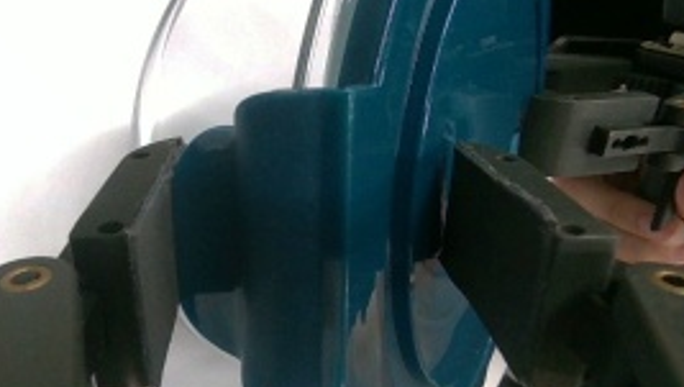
* **the surface at <283, 311> or the surface at <254, 67> farther away:** The surface at <254, 67>.
* **the surface at <129, 98> or the surface at <436, 34> in front:** The surface at <436, 34>.
* **camera-to-surface at <147, 178> distance:** 9.2 cm.
* **farthest of the surface at <267, 93> and the surface at <114, 96>:** The surface at <114, 96>.
* **Distance (the surface at <114, 96>, the surface at <129, 98>):** 0.6 cm.
* **the surface at <267, 93> to the surface at <436, 34> straight line:** 3.4 cm.
